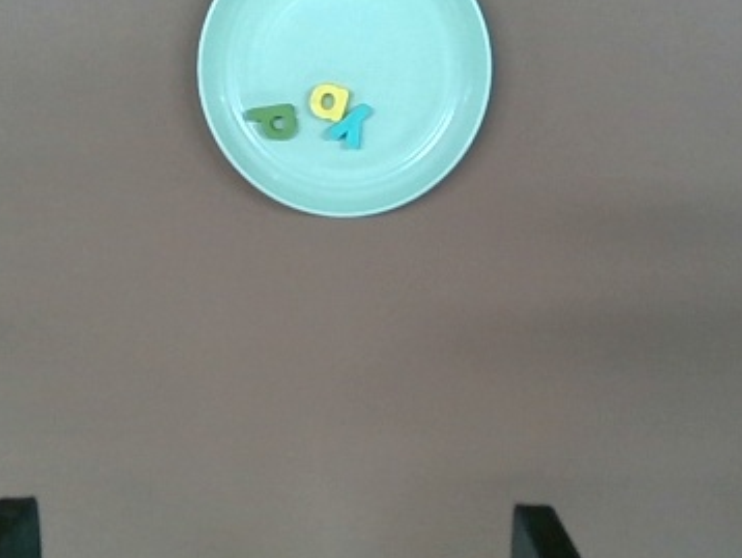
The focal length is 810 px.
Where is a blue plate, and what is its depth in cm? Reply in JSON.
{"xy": [347, 3], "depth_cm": 54.6}
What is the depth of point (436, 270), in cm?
60.1
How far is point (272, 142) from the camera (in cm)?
57.3
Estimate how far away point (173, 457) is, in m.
0.647
